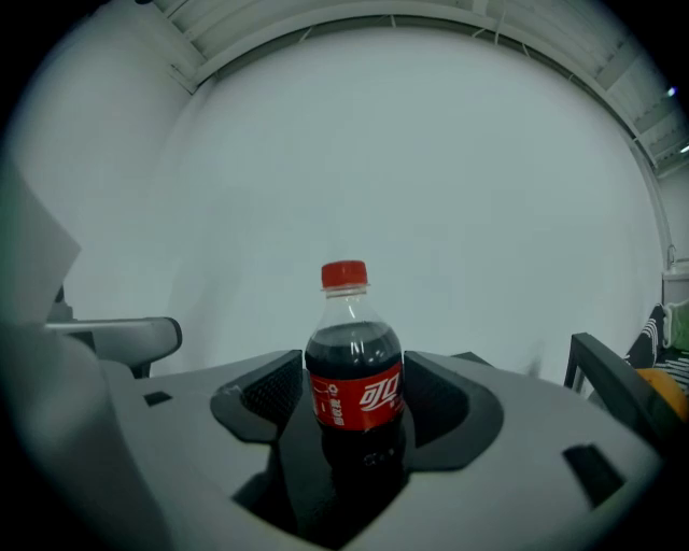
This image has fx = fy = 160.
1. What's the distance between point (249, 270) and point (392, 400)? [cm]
About 37.8 centimeters.
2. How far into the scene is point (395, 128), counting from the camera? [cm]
About 31.0 centimeters.
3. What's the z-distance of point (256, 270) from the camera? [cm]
About 34.4 centimeters.
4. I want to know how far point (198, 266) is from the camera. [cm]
About 38.5 centimeters.
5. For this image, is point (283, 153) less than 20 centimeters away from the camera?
No.
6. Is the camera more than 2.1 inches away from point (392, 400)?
Yes.
